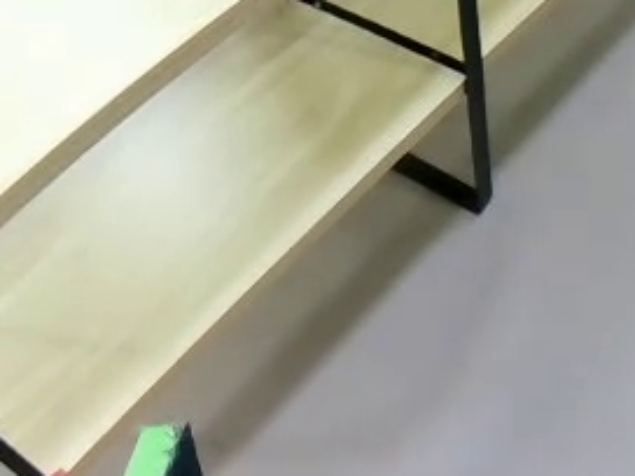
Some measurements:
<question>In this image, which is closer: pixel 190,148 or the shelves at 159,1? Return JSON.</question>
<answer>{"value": "shelves at 159,1"}</answer>
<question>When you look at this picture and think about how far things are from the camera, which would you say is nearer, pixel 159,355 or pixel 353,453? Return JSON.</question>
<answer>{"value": "pixel 159,355"}</answer>
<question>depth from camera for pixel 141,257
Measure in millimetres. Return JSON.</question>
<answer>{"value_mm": 558}</answer>
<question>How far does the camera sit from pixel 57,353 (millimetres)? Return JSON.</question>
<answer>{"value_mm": 525}</answer>
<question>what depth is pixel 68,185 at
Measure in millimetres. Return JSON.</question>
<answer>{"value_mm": 612}</answer>
